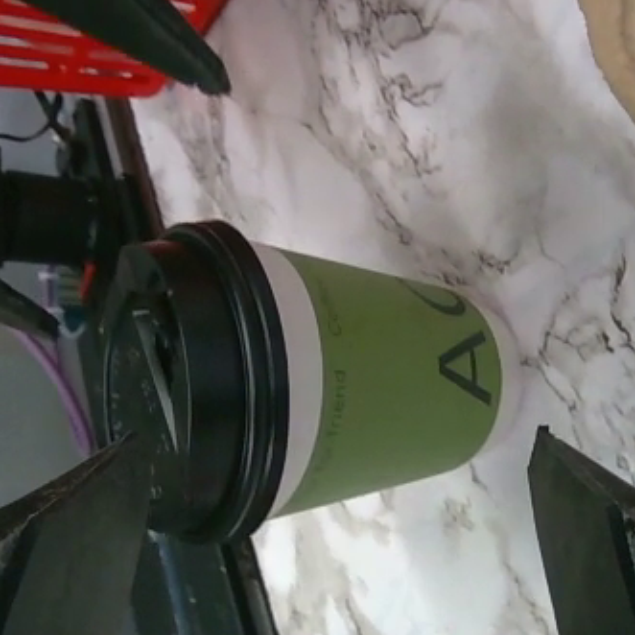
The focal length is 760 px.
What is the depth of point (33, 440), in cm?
65.8
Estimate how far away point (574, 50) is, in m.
0.244
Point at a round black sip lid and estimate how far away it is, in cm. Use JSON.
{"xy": [196, 363], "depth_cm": 17.4}
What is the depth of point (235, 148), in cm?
40.7
